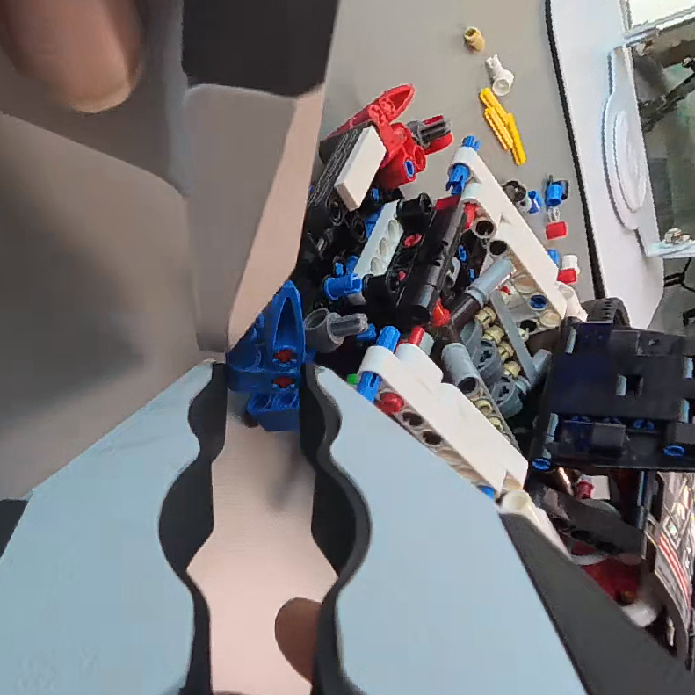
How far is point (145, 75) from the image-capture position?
89mm

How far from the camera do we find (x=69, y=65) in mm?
76

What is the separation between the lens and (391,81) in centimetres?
26.0

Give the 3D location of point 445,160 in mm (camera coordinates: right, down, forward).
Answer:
(35, -70, 290)

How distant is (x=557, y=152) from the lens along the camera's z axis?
40.7 centimetres

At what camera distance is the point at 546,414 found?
0.694ft

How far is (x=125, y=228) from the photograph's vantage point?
0.15 meters

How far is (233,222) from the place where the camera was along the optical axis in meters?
0.10

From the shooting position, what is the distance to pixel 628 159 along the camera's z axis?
486 millimetres

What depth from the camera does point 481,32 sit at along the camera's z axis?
1.098 feet
